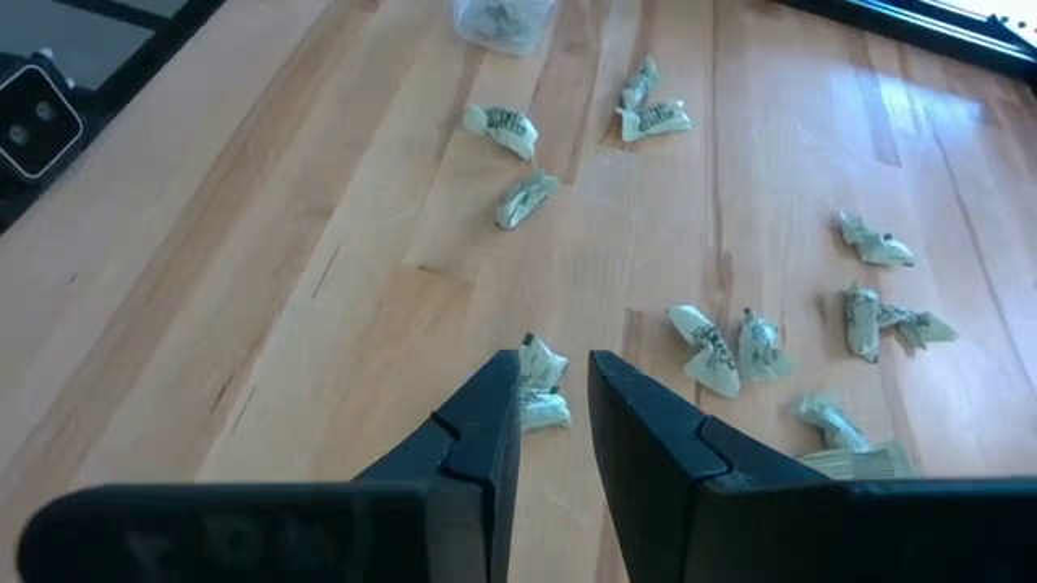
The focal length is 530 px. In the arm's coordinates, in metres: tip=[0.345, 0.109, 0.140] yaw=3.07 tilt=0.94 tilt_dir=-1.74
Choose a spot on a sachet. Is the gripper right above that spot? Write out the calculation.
Sachet: pixel (545, 404)
Going straight down, the gripper lands at: (492, 510)
Gap right in the picture ≈ 0.023 m
Gap up in the picture ≈ 0.048 m
Picture right, in the arm's axes = (cos(yaw), sin(yaw)) = (cos(3.07), sin(3.07)) = (-0.997, 0.072)
Picture up, in the arm's axes = (-sin(yaw), cos(yaw)) = (-0.072, -0.997)
Move = gap right × picture right + gap up × picture up = 0.023 × (-0.997, 0.072) + 0.048 × (-0.072, -0.997) = (-0.026, -0.046) m
Target = tip + move = (0.345, 0.109) + (-0.026, -0.046) = (0.319, 0.063) m
Length of the move = √((-0.026)² + (-0.046)²) = 0.053 m
Lined up (within 0.02 m)? 0.053 ≥ 0.02, so no
